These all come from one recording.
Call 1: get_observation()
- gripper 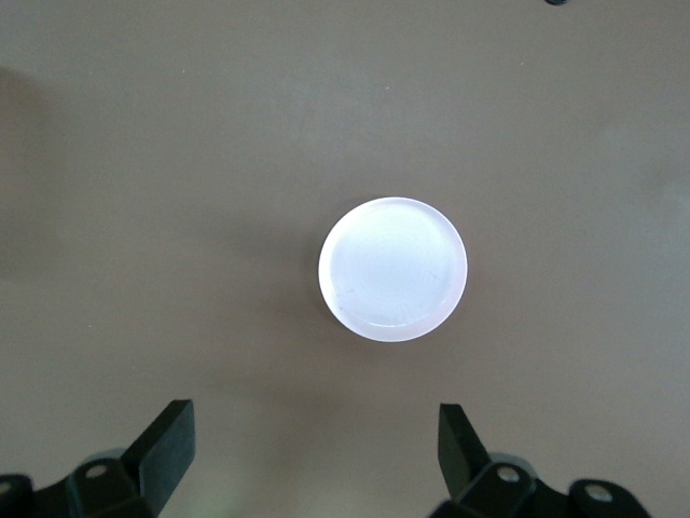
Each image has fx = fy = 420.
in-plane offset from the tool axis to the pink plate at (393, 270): 72 mm right, 4 mm up
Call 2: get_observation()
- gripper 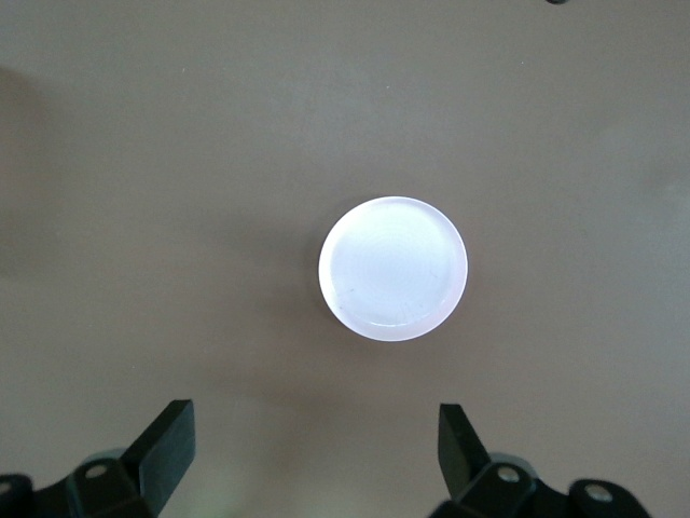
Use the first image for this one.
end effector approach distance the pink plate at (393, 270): 373 mm
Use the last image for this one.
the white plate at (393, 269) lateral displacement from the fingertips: 73 mm right
